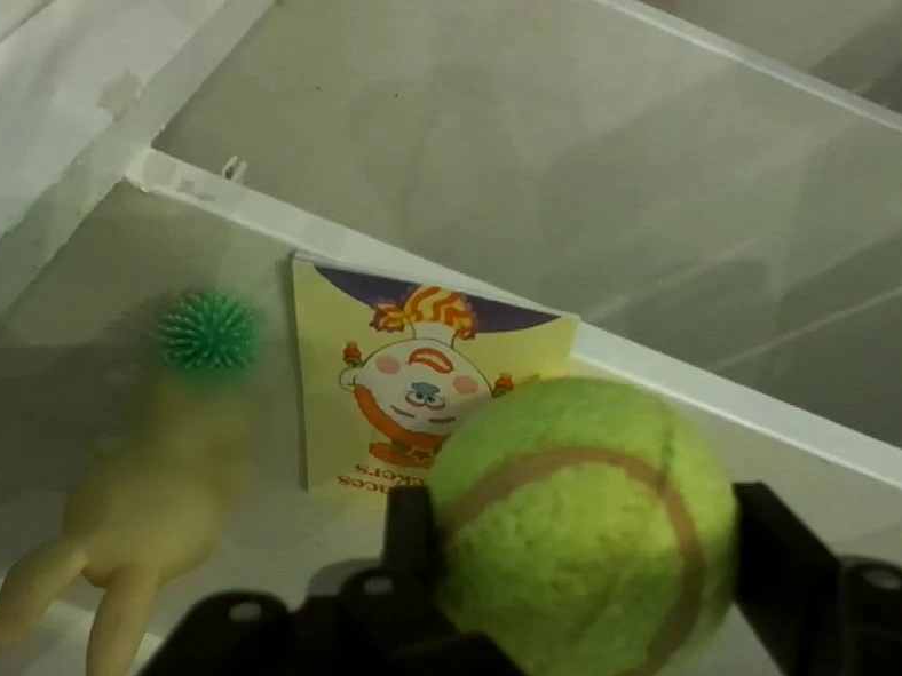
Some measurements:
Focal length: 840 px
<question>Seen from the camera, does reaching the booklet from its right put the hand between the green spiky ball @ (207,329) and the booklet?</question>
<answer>no</answer>
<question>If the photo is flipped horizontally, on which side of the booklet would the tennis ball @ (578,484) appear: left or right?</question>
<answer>left</answer>
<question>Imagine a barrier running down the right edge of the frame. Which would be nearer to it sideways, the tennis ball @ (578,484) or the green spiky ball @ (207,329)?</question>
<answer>the tennis ball</answer>
